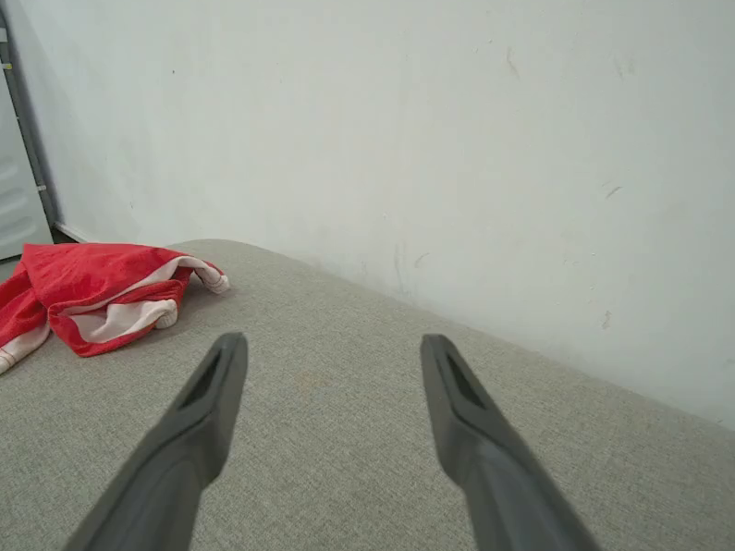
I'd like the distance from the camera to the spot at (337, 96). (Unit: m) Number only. 0.599
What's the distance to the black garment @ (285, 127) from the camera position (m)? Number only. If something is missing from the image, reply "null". null
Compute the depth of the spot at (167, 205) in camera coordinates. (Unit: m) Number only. 0.998
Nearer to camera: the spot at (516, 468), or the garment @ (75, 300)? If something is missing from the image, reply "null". spot at (516, 468)
